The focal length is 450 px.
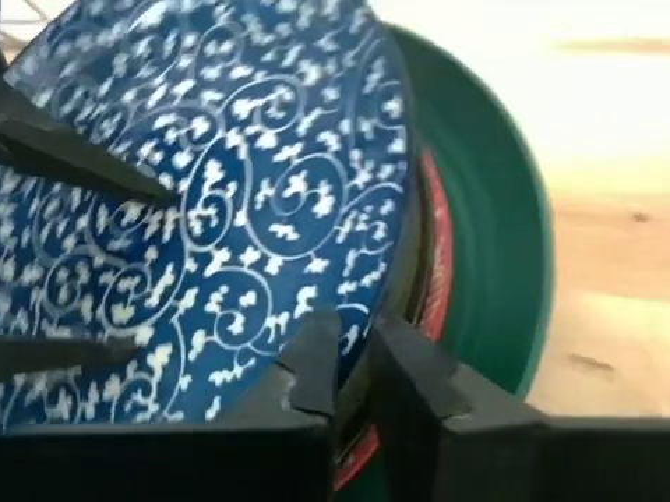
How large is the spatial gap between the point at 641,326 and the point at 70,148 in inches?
7.45

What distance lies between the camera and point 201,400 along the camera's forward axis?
131mm

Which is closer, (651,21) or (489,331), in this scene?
(489,331)

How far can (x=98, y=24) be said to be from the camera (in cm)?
17.5

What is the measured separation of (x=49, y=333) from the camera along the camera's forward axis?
0.511 feet

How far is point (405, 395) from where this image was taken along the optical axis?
71 millimetres

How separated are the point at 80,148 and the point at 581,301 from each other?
0.562 feet

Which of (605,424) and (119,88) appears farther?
(119,88)

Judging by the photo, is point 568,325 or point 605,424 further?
point 568,325

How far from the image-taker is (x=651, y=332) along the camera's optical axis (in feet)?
0.488

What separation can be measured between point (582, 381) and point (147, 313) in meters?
0.143

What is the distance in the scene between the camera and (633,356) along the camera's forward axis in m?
0.147

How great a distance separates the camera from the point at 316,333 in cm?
8.7

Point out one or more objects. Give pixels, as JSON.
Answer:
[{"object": "red-pink plate", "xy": [441, 260]}]

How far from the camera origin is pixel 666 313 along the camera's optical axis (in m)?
0.150

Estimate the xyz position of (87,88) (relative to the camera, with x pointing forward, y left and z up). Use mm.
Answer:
(172, 97, 63)

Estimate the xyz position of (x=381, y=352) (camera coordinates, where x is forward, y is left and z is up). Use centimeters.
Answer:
(8.4, -0.9, -1.9)
